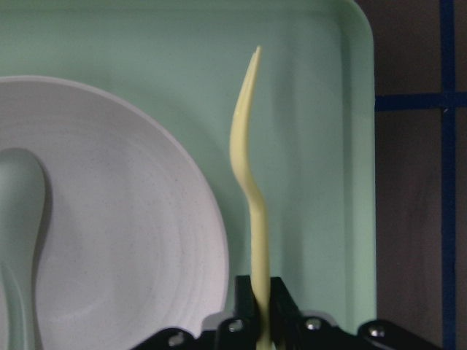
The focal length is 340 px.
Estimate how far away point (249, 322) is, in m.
0.117
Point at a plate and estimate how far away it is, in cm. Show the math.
Location: (133, 259)
Edges: (45, 217), (208, 185)
Span in pixels = sqrt((208 - 45)^2 + (217 - 185)^2) = 166 px
Physical span: about 9.2 cm
Distance = focal length * physical span / span in pixels = 340 * 9.2 / 166 = 18.8 cm
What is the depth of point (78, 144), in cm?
18.5
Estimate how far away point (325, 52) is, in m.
0.201
